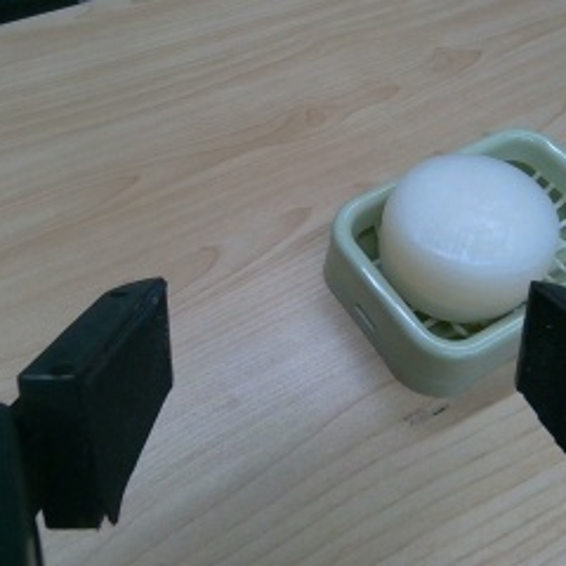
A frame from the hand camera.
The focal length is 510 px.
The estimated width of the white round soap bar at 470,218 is 6.4 cm.
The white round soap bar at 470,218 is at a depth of 18.6 cm.
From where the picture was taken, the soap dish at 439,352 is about 18.2 cm away.
